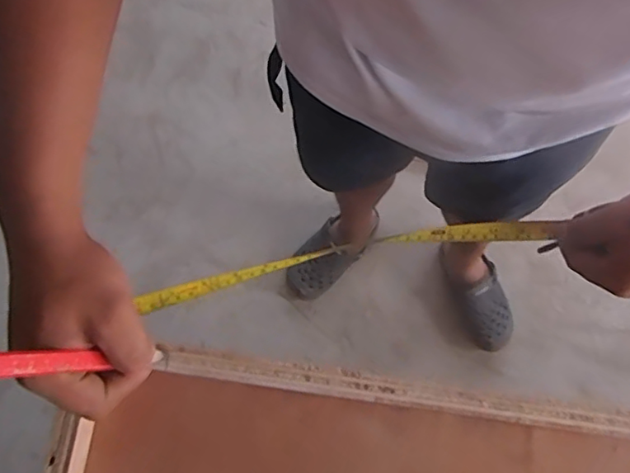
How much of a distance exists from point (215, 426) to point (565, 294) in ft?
3.653

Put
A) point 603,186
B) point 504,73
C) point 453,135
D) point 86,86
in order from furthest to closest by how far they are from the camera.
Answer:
point 603,186 → point 453,135 → point 86,86 → point 504,73

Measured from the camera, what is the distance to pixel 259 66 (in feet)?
5.004

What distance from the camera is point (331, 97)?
1.821 ft

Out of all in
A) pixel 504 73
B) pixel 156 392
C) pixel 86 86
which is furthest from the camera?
pixel 156 392

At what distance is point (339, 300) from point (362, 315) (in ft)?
0.203

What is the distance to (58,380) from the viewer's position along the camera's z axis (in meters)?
0.325

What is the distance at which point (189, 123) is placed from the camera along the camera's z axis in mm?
1453

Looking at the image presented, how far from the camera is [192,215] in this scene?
1375 millimetres

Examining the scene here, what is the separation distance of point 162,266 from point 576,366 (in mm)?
968

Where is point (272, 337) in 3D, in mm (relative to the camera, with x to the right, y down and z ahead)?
(-91, 213, 1204)

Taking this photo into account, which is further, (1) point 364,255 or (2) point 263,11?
(2) point 263,11

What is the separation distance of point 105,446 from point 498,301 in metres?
1.048

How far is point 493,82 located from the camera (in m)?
0.325

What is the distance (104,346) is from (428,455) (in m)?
0.250

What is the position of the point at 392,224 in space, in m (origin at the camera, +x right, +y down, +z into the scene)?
(0.179, -0.029, 1.303)

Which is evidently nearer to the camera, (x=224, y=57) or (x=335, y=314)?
(x=335, y=314)

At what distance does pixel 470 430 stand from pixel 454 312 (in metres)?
0.881

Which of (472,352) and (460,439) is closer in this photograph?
(460,439)

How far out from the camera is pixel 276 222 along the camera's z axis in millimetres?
1368

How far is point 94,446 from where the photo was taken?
419 mm

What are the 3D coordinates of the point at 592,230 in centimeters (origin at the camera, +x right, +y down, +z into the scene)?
(22.8, -0.5, 47.0)

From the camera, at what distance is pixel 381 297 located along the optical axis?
4.172 feet
